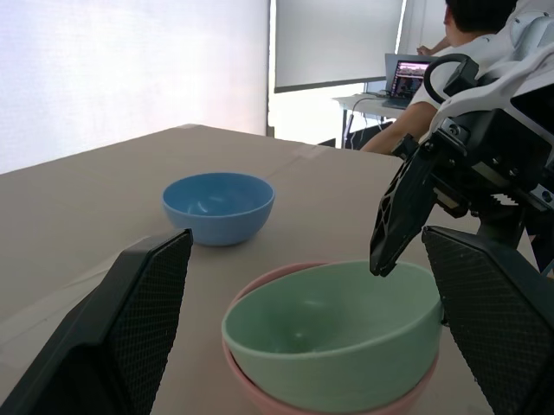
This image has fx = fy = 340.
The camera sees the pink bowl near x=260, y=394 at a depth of 18 centimeters.
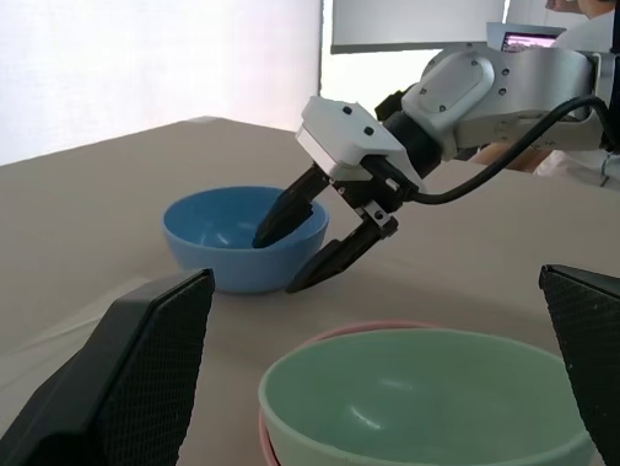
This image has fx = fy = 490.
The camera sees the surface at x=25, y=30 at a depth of 80 centimeters.
